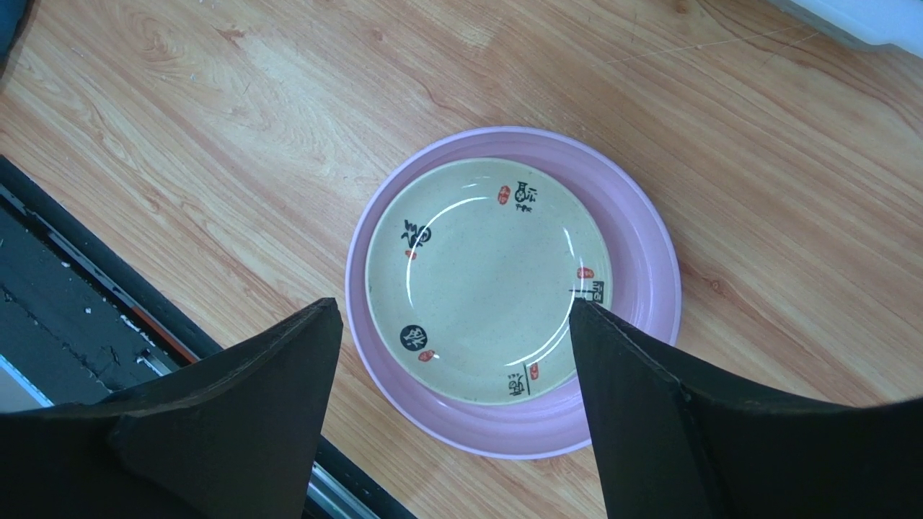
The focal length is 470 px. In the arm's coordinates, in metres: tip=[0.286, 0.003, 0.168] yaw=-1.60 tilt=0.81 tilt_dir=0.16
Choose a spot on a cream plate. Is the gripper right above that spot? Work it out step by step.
Cream plate: pixel (482, 276)
Spot straight below the gripper: (503, 264)
Gap right in the picture ≈ -0.013 m
Gap up in the picture ≈ -0.007 m
Picture right, in the arm's axes = (cos(yaw), sin(yaw)) = (cos(-1.60), sin(-1.60)) = (-0.029, -1.000)
Picture up, in the arm's axes = (-sin(yaw), cos(yaw)) = (1.000, -0.029)
Move = gap right × picture right + gap up × picture up = -0.013 × (-0.029, -1.000) + (-0.007) × (1.000, -0.029) = (-0.007, 0.013) m
New position = tip + move = (0.286, 0.003) + (-0.007, 0.013) = (0.279, 0.016) m
Length of the move = √((-0.007)² + 0.013²) = 0.015 m
Lined up (within 0.02 m)? 0.015 < 0.02, so yes
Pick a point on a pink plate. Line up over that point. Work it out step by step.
Pink plate: pixel (645, 270)
Spot straight below the gripper: (503, 264)
Gap right in the picture ≈ 0.082 m
Gap up in the picture ≈ -0.002 m
Picture right, in the arm's axes = (cos(yaw), sin(yaw)) = (cos(-1.60), sin(-1.60)) = (-0.029, -1.000)
Picture up, in the arm's axes = (-sin(yaw), cos(yaw)) = (1.000, -0.029)
Move = gap right × picture right + gap up × picture up = 0.082 × (-0.029, -1.000) + (-0.002) × (1.000, -0.029) = (-0.004, -0.082) m
New position = tip + move = (0.286, 0.003) + (-0.004, -0.082) = (0.282, -0.079) m
Length of the move = √((-0.004)² + (-0.082)²) = 0.082 m
Already lined up (within 0.02 m)? 0.082 ≥ 0.02, so no
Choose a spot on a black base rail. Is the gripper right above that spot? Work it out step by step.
Black base rail: pixel (65, 292)
Spot straight below the gripper: (503, 264)
Gap right in the picture ≈ -0.377 m
Gap up in the picture ≈ -0.030 m
Picture right, in the arm's axes = (cos(yaw), sin(yaw)) = (cos(-1.60), sin(-1.60)) = (-0.029, -1.000)
Picture up, in the arm's axes = (-sin(yaw), cos(yaw)) = (1.000, -0.029)
Move = gap right × picture right + gap up × picture up = -0.377 × (-0.029, -1.000) + (-0.030) × (1.000, -0.029) = (-0.019, 0.378) m
New position = tip + move = (0.286, 0.003) + (-0.019, 0.378) = (0.267, 0.381) m
Length of the move = √((-0.019)² + 0.378²) = 0.378 m
Lined up (within 0.02 m)? 0.378 ≥ 0.02, so no
